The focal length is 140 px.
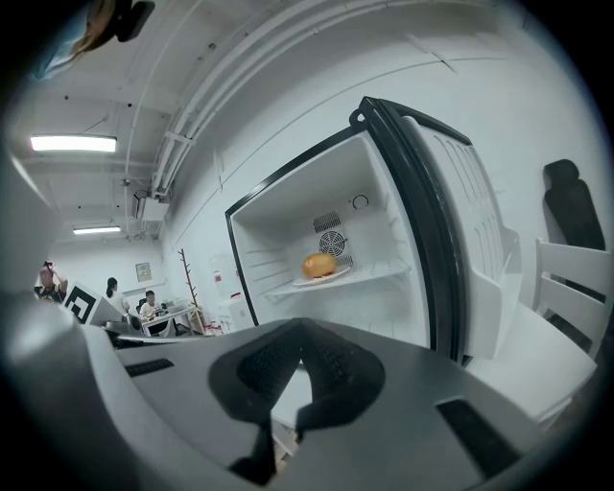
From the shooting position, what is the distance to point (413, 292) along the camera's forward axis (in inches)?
8.49

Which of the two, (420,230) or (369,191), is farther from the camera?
(369,191)

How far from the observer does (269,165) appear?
1133 mm

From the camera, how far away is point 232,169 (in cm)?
136.9

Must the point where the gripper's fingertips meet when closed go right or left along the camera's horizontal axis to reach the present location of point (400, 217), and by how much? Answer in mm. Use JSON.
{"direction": "right", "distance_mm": 147}

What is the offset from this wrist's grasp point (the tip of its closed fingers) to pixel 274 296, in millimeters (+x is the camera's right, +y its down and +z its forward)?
(-79, 96, 310)

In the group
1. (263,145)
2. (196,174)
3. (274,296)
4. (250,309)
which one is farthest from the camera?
(196,174)

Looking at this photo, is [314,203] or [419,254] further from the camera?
[314,203]

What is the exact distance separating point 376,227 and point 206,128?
2.566 metres

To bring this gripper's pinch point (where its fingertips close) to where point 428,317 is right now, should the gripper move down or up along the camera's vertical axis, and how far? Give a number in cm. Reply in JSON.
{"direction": "down", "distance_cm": 5.5}

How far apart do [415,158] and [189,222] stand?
2693mm

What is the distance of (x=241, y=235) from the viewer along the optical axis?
0.384m

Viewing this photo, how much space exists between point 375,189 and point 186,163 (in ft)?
10.230

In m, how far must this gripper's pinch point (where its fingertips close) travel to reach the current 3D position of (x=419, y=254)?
0.185

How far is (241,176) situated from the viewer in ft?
4.302

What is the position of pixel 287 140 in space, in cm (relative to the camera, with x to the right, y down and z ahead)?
(-13.4, -87.1, 102.9)

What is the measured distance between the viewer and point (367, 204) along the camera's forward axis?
0.388 meters

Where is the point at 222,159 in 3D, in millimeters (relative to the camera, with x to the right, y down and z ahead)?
(-982, -1052, 1461)

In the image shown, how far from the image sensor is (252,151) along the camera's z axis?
121.7 centimetres

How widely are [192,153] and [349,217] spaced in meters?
2.872

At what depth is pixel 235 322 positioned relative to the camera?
3.703 ft

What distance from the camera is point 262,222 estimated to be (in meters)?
0.457

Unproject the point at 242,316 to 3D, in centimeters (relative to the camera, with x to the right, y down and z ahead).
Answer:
(-56.3, 64.3, 119.9)

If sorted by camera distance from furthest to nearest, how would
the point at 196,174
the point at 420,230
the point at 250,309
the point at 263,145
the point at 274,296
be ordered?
1. the point at 196,174
2. the point at 263,145
3. the point at 274,296
4. the point at 250,309
5. the point at 420,230

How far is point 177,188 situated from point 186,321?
2.889m

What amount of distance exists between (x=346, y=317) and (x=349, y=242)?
246 millimetres

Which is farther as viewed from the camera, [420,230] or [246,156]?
[246,156]
